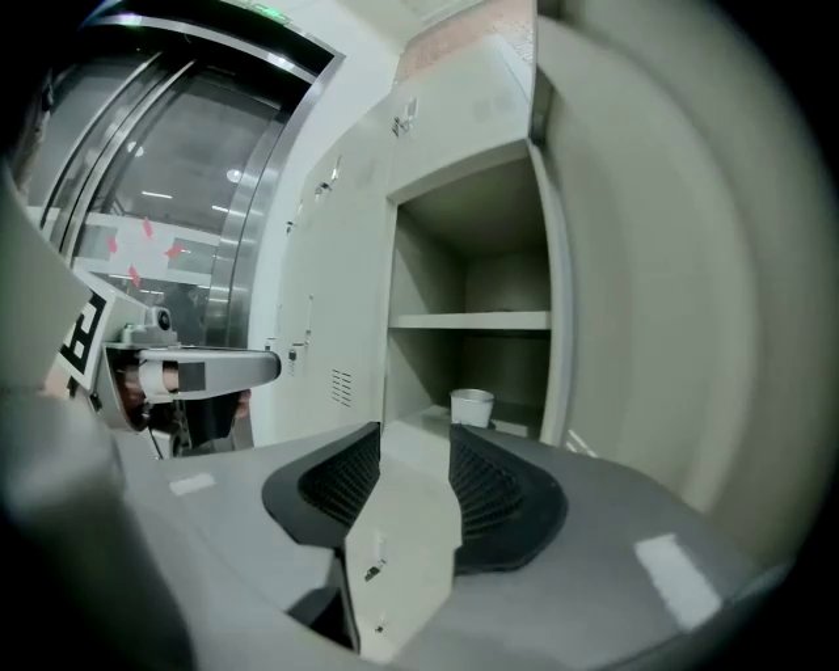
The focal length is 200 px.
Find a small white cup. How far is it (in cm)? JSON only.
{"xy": [473, 405], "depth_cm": 29.1}
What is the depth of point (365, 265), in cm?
33.4
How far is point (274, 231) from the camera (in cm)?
65.5
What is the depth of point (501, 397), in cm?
57.7
